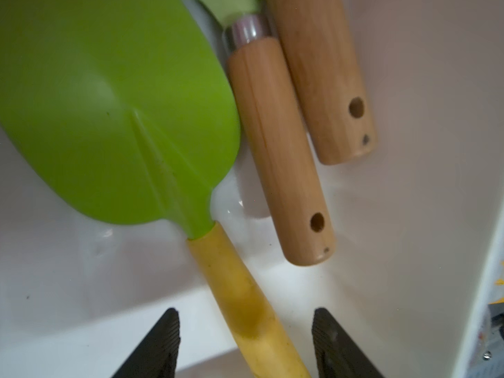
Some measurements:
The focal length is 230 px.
side shift to align with the green shovel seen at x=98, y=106:
Left 5.0 centimeters.
TCP to the green shovel along tool axis:
2.1 centimeters.
